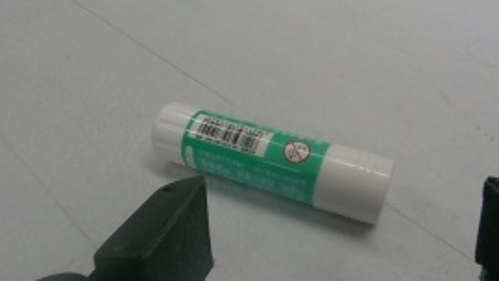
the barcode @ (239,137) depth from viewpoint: 0.157 meters
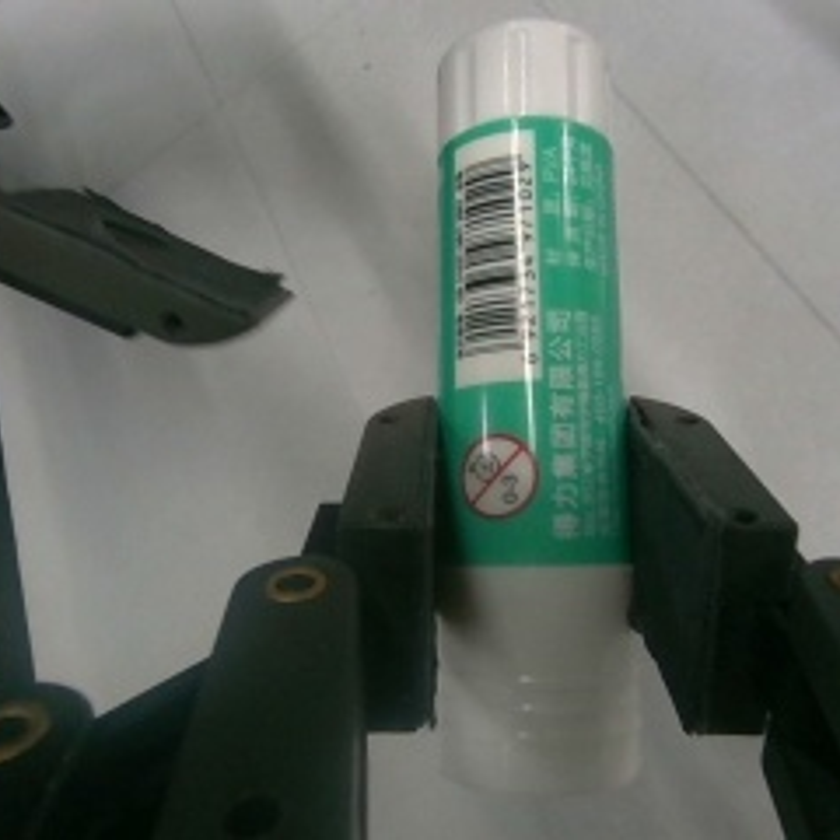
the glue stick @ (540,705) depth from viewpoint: 0.079 meters
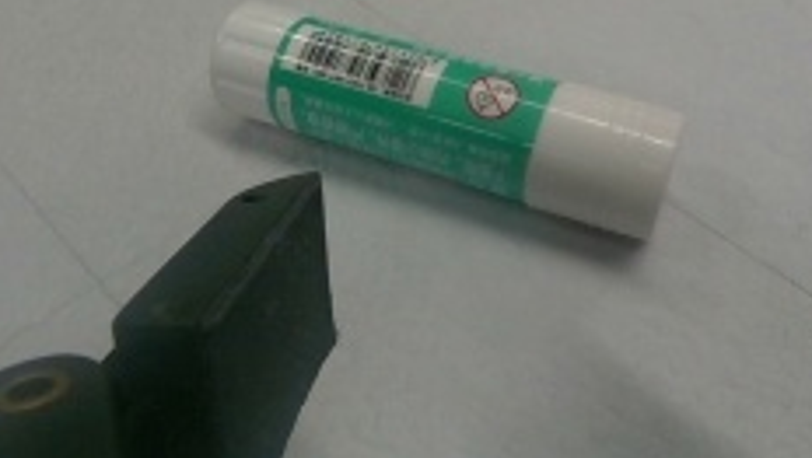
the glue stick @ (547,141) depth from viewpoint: 0.144 meters
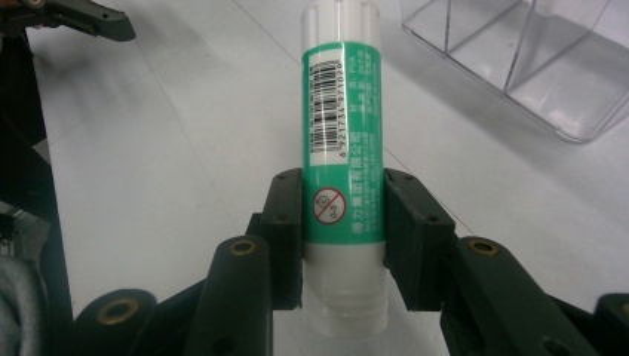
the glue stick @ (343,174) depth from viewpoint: 0.079 meters
